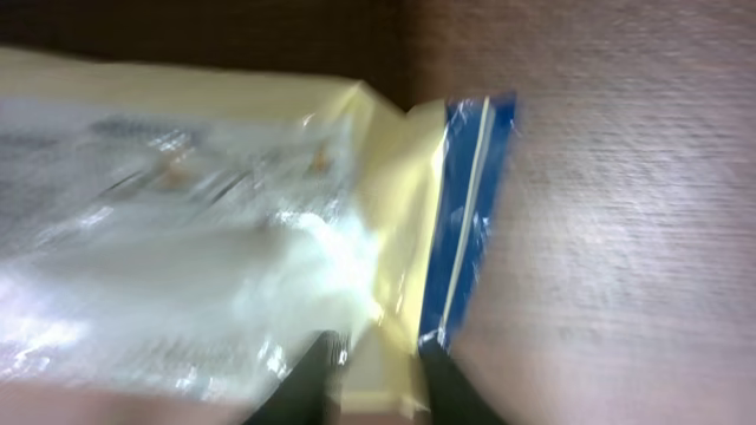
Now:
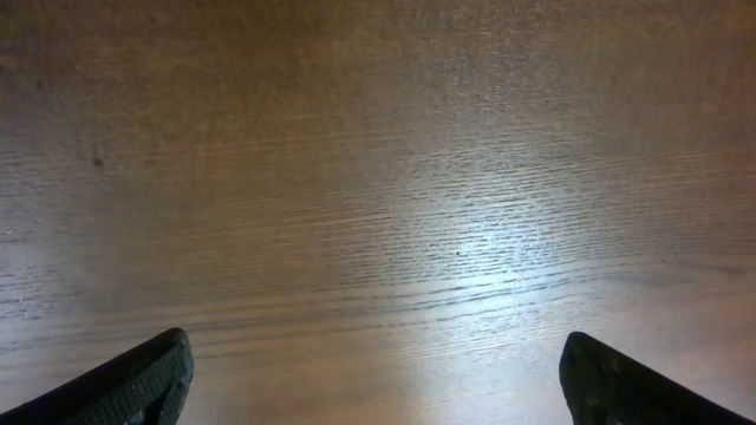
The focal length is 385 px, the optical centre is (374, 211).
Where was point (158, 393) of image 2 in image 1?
on the gripper
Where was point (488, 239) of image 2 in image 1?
out of view
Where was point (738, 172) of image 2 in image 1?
out of view
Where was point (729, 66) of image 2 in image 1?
out of view
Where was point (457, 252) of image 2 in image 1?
out of view
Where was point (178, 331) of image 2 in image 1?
on the gripper
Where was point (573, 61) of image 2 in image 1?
out of view
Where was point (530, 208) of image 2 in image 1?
out of view
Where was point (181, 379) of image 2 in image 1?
on the gripper
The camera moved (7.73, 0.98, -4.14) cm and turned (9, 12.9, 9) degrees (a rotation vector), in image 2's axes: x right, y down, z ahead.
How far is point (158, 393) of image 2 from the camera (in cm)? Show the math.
In image 1: it moves with the camera, so can't triangulate
Estimated depth ≈ 8.2 cm
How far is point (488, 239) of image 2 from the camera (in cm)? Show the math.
In image 1: out of view, so can't triangulate
Estimated depth ≈ 18.8 cm
